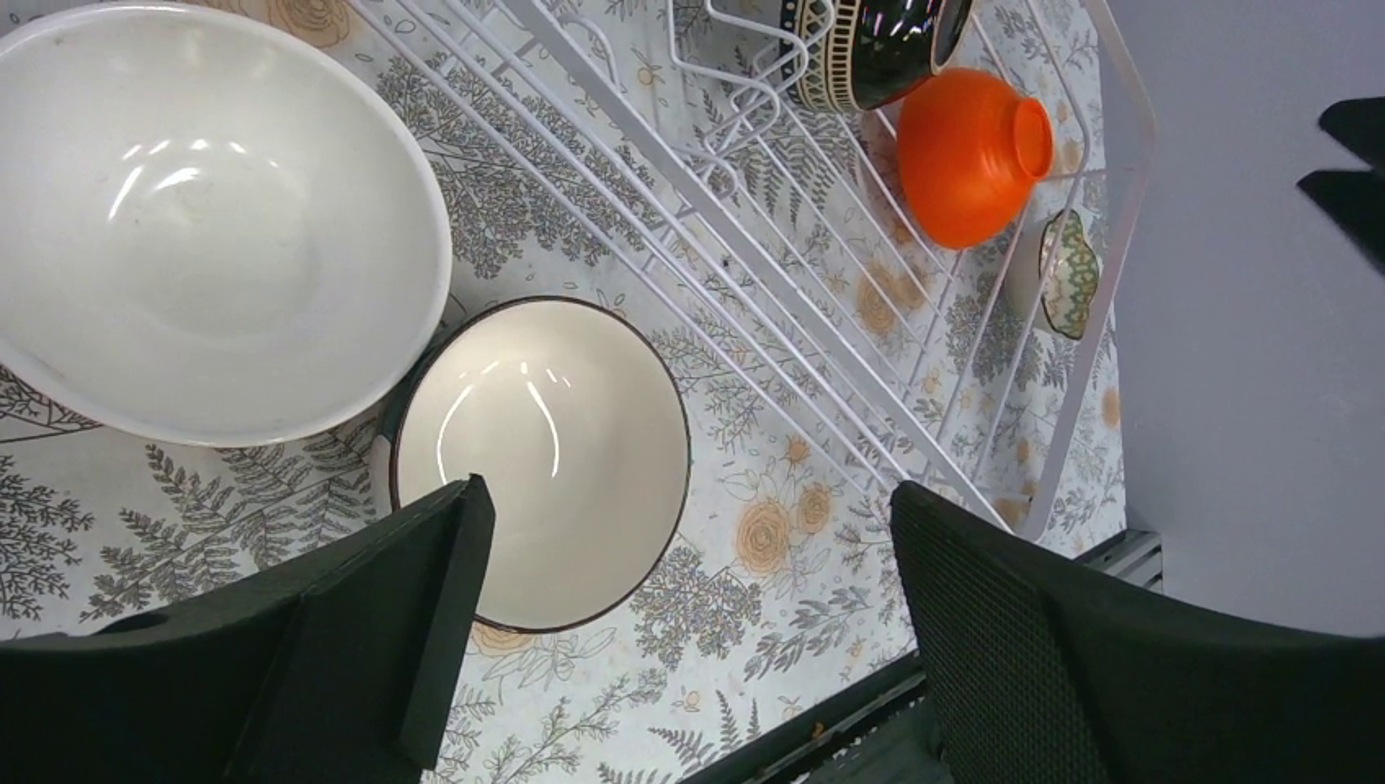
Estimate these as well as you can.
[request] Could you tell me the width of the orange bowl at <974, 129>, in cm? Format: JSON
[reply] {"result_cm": 9.0}
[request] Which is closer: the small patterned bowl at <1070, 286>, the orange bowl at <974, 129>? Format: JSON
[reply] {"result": "orange bowl"}
